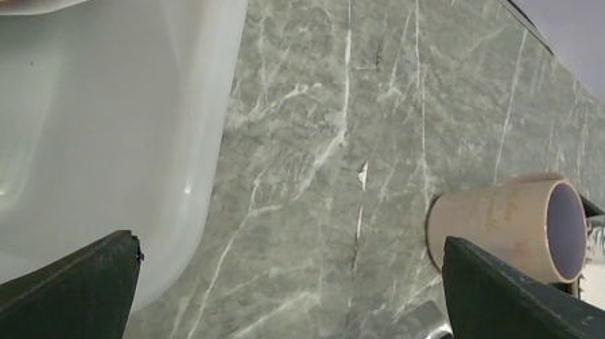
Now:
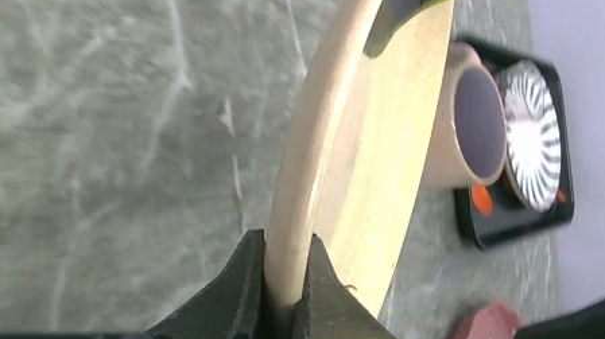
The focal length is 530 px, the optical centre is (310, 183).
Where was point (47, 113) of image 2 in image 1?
[254, 128]
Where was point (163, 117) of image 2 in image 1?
[322, 159]
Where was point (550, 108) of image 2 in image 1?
out of view
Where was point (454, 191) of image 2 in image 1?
hidden
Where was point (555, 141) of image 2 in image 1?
out of view
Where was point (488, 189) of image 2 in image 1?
hidden
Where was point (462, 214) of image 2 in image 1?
hidden
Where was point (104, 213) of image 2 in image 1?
[268, 210]
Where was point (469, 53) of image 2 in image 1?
[564, 177]
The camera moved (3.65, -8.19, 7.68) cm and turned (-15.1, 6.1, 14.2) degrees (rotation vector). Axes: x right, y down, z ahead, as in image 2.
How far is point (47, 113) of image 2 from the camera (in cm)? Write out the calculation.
Match in image 1: (254, 128)
Lens distortion: small
Corrected for the turn = (254, 128) rotated by (15.1, -6.1, -14.2) degrees = (160, 3)
Shift in x = 160 - 47 = 113 px
Pixels from centre = 160 - 310 = -150 px
Depth = (focal length * move right - pixels from centre * move ahead) / shift = (530 * 3.65 - (-150) * 7.68) / 113 = (1934.5 - (-1152)) / 113 = 3086.5 / 113 = 27.3 cm
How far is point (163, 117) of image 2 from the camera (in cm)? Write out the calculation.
Match in image 1: (322, 159)
Lens distortion: small
Corrected for the turn = (322, 159) rotated by (15.1, -6.1, -14.2) degrees = (240, 20)
Shift in y = 20 - 117 = -97 px
Pixels from centre = 20 - 183 = -163 px
Depth = (focal length * move down - pixels from centre * move ahead) / shift = (530 * (-8.19) - (-163) * 7.68) / (-97) = (-4340.7 - (-1251.84)) / (-97) = -3088.86 / (-97) = 31.8 cm
